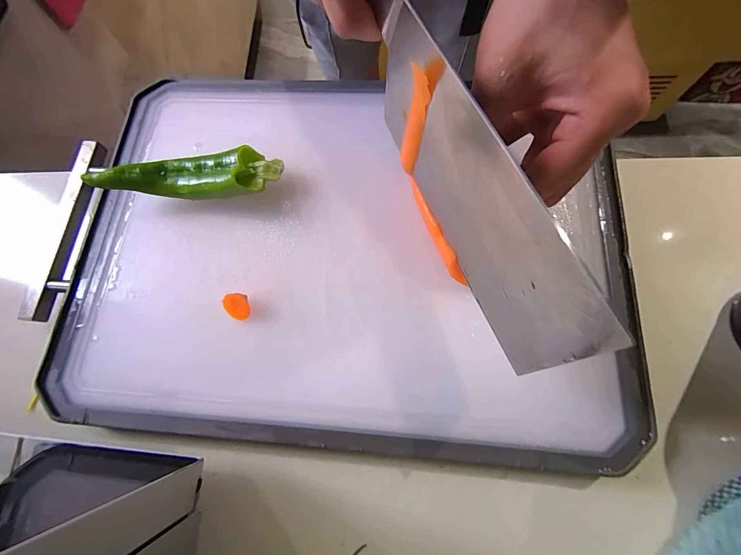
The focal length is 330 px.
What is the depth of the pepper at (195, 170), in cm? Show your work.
Edge pixels: (100, 188), (279, 160)
Real span ≈ 12.8 cm
Apparent span = sqrt((279 - 100)^2 + (188 - 160)^2) = 181 px
Depth = focal length * real span / apparent span = 330 * 12.8 / 181 = 23.3 cm
